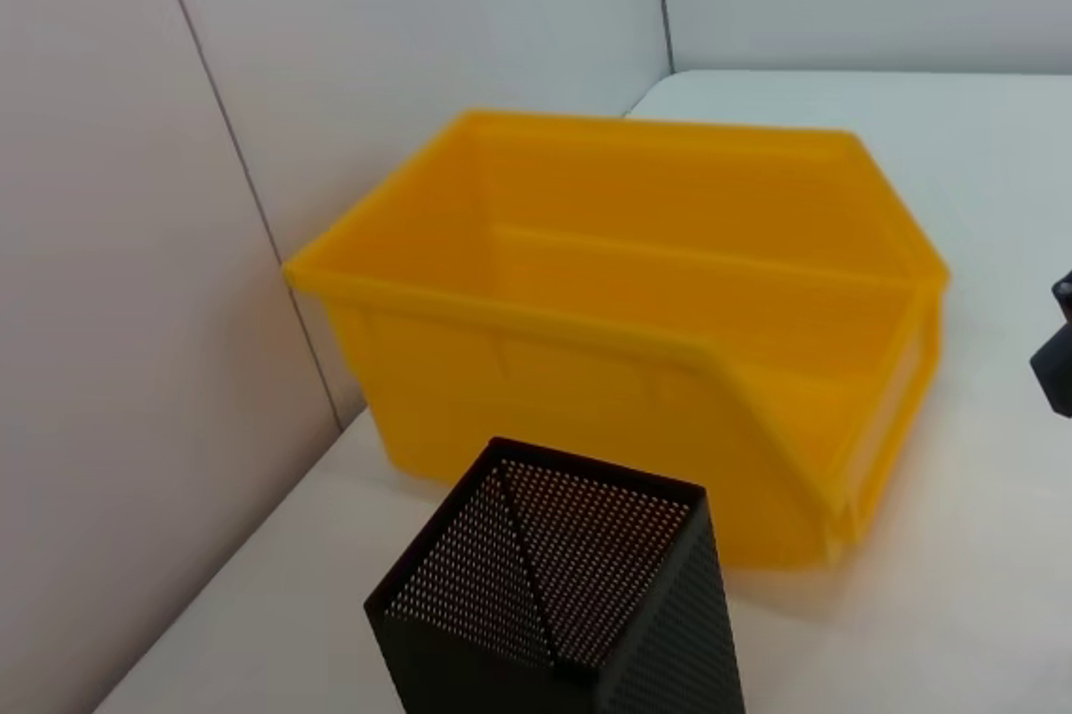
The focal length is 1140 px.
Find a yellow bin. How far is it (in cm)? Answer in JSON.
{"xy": [686, 300], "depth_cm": 51.5}
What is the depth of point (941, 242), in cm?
57.5
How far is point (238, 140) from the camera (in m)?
0.485
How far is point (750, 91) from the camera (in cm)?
76.7
